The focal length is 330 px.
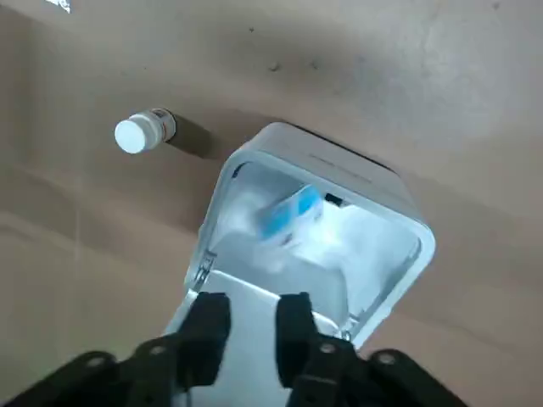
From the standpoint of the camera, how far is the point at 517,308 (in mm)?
349

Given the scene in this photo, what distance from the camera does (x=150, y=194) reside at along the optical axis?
0.373m

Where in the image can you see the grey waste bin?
(339, 165)

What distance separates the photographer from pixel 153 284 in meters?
0.433

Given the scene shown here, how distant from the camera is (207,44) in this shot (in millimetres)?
293

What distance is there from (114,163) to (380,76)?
0.946ft

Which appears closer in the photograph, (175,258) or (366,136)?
(366,136)

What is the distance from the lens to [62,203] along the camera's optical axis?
0.402 m

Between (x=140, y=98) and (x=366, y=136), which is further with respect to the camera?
(x=140, y=98)

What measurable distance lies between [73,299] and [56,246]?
0.303ft

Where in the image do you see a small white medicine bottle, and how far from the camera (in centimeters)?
(142, 133), 27.9 centimeters

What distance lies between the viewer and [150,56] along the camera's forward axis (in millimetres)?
306

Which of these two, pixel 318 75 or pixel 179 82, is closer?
pixel 318 75

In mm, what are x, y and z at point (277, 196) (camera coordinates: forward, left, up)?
(323, -4, 11)

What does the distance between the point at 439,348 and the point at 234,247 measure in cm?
28.5

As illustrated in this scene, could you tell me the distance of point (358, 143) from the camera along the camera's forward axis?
1.003ft

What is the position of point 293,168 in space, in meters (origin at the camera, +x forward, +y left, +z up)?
(0.202, -0.012, 0.024)

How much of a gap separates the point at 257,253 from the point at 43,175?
0.921 feet

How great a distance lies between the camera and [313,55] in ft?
0.921
